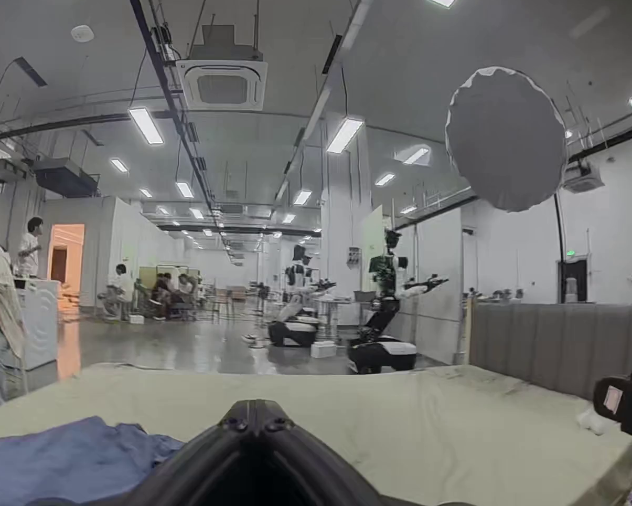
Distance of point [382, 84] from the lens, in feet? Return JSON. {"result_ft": 19.2}
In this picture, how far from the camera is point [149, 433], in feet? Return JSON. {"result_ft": 1.9}
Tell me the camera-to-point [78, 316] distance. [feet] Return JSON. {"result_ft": 17.0}
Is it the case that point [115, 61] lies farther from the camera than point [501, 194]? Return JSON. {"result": true}
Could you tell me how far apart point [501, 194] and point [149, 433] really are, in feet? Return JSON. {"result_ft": 6.7}
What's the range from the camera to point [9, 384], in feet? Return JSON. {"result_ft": 4.0}
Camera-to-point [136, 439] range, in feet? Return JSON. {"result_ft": 1.6}
